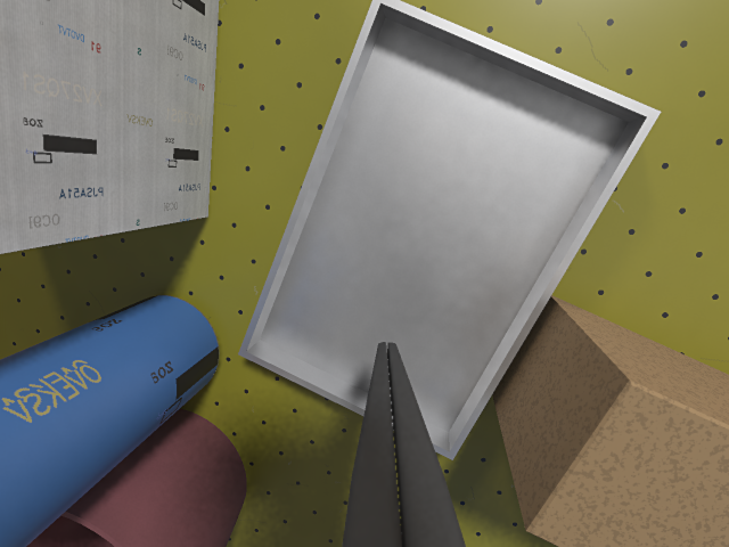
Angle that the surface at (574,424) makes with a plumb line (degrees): 0°
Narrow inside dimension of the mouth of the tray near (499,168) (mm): 101 millimeters
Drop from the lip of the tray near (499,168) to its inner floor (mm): 15 millimeters
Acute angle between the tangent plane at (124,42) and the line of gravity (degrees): 0°
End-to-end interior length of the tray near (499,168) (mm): 150 millimeters
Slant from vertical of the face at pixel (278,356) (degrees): 1°
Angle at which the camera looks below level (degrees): 74°
